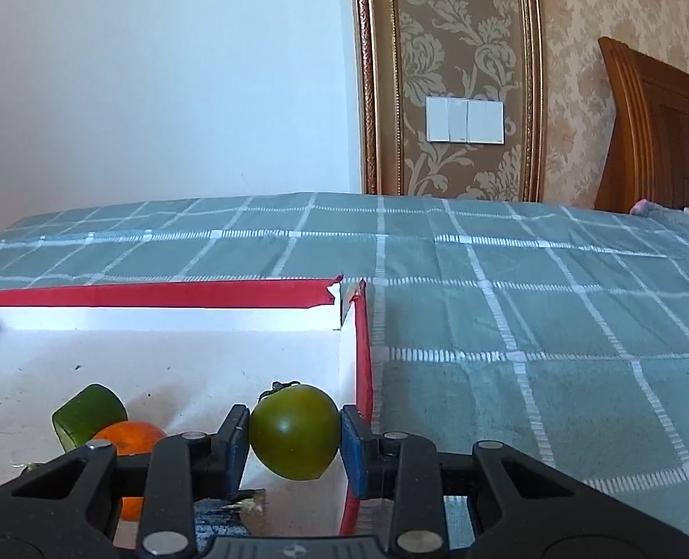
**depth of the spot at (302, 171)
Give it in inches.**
33.9

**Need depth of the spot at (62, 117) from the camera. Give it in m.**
0.708

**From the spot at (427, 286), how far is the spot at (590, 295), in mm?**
146

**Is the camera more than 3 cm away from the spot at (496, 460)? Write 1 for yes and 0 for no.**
1

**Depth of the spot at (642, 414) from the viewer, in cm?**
20.0

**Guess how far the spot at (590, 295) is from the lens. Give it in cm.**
33.0

